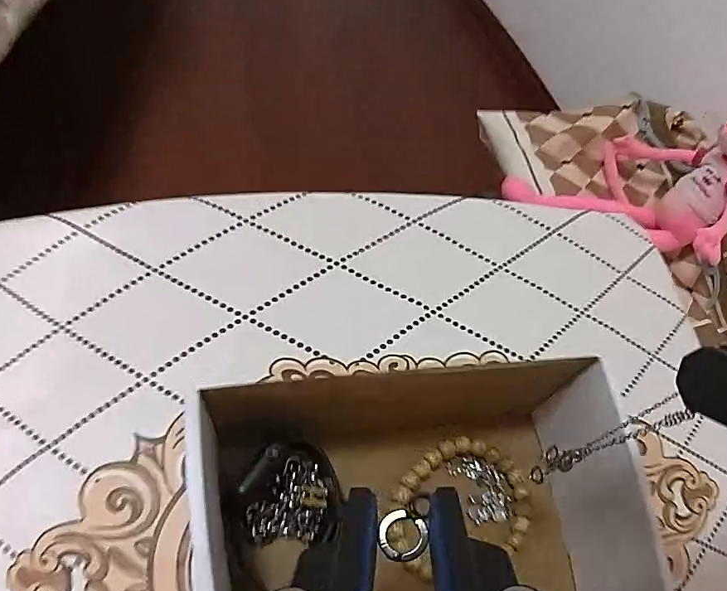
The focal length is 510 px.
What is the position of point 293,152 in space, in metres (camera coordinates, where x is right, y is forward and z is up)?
(-0.145, 1.007, 0.293)

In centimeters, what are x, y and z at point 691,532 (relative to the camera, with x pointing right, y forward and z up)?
(20.8, 24.6, -14.4)

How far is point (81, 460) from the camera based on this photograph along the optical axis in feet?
0.708

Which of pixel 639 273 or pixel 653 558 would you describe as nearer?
pixel 653 558

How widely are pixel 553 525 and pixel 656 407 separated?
120 millimetres

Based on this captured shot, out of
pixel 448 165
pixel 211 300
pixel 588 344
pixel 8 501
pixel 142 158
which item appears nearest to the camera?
pixel 8 501

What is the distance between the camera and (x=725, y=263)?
26.49 inches

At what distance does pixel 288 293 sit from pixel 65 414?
14.2 centimetres

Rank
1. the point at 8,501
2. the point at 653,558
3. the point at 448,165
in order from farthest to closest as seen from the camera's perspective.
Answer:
the point at 448,165
the point at 8,501
the point at 653,558

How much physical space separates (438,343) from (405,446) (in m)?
0.067

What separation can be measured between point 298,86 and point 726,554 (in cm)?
119.0

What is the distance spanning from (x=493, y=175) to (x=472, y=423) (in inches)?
36.67

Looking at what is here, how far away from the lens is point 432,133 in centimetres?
113.1

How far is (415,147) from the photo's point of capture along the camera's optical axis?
108.8cm

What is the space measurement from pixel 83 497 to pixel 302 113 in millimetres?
1010

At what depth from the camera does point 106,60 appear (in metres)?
1.112

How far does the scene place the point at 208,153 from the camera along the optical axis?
3.174 feet

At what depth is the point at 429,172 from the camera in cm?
105.4

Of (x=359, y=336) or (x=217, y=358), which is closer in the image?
(x=217, y=358)

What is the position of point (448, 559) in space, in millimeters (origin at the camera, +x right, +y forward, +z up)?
(16, 90, -52)

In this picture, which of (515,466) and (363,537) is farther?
(515,466)

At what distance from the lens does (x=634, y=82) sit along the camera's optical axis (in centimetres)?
89.0

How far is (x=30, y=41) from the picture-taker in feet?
3.740
